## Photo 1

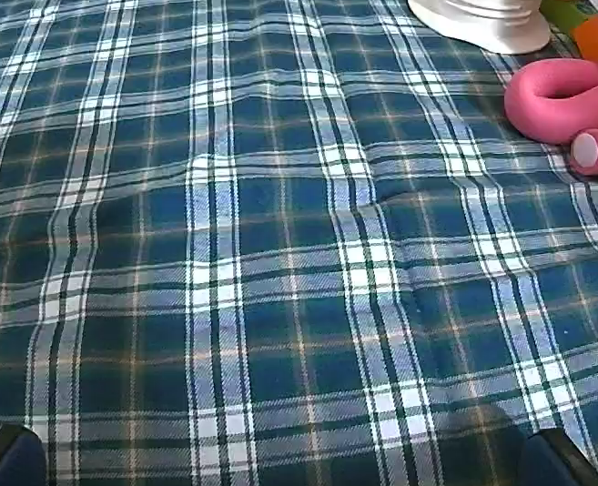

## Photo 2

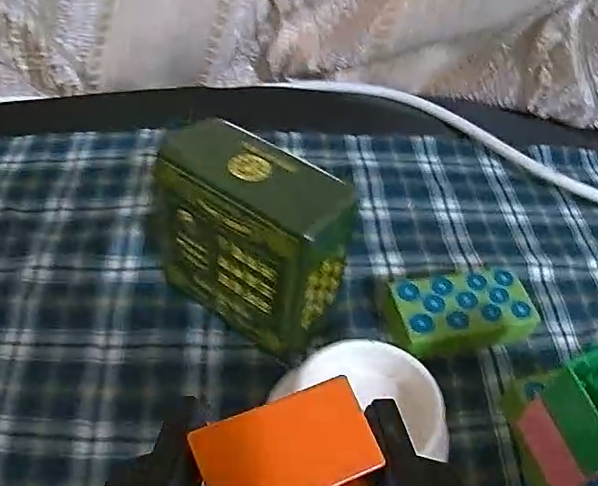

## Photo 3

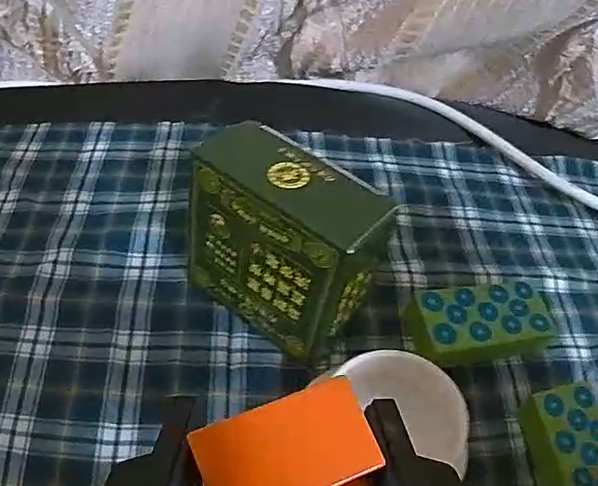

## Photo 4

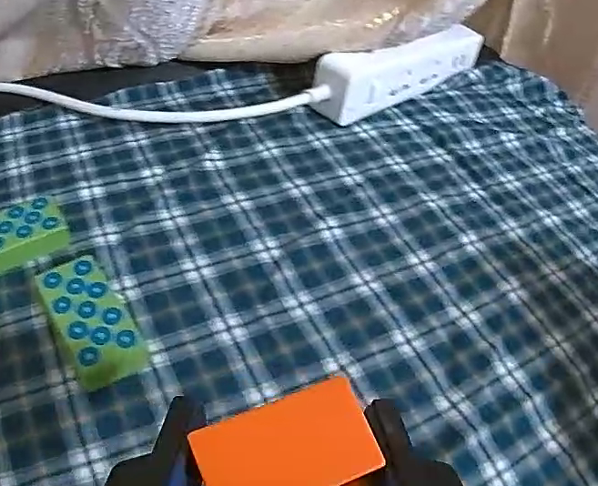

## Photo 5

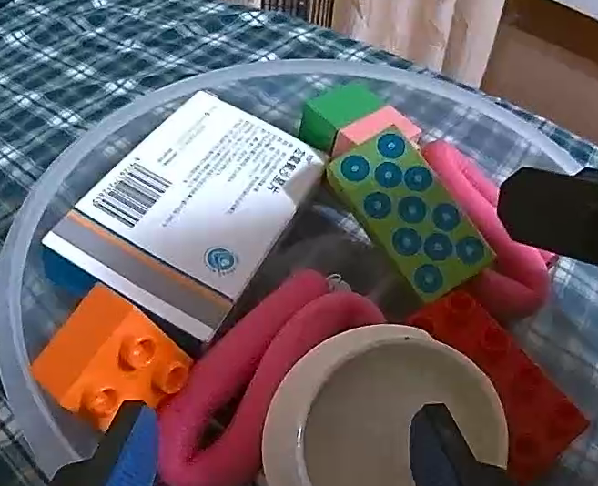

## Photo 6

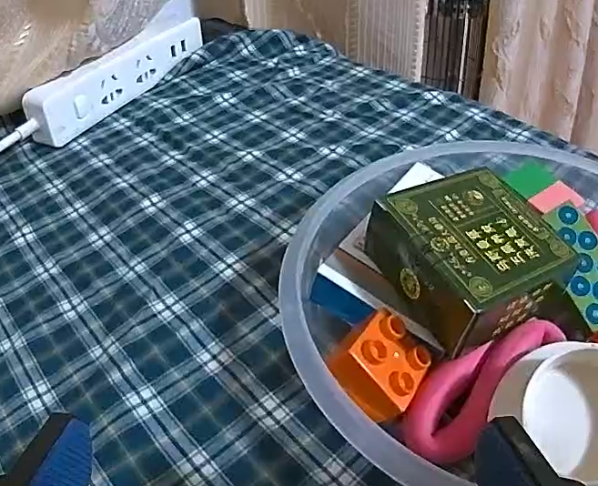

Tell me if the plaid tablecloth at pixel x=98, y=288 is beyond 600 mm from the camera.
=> no
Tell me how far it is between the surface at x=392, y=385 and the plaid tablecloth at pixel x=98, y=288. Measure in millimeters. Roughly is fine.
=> around 164 mm
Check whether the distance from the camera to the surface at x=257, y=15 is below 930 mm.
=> yes
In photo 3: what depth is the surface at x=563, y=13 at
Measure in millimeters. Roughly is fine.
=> around 245 mm
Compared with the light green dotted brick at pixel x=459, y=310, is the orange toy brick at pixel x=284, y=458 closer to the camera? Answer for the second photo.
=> yes
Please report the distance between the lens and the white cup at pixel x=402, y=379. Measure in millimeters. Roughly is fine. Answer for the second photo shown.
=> around 179 mm
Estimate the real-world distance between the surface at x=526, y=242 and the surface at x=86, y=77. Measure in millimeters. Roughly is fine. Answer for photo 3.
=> around 272 mm
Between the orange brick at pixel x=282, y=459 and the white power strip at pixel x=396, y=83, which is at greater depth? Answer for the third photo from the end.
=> the white power strip
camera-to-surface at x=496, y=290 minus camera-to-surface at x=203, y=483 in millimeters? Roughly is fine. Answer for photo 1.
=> around 31 mm
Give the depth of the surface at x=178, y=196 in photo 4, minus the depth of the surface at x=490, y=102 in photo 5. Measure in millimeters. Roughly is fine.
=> 66 mm
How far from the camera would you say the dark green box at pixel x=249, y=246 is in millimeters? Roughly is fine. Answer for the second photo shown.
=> around 177 mm
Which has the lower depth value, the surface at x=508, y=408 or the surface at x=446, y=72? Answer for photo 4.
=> the surface at x=508, y=408
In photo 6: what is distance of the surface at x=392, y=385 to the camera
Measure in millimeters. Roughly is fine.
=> around 198 mm
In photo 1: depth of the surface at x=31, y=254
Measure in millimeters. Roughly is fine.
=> around 139 mm
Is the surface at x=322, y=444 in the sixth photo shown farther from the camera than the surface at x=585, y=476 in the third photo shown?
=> yes
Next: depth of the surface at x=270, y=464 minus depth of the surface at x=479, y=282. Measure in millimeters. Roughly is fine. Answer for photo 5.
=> around -69 mm
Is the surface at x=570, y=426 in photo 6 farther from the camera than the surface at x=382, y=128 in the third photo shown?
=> no
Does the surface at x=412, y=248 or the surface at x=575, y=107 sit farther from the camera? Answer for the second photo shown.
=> the surface at x=575, y=107
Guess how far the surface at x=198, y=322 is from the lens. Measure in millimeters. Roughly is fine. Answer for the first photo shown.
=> around 128 mm
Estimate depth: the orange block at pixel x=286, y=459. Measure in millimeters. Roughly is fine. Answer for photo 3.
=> around 93 mm
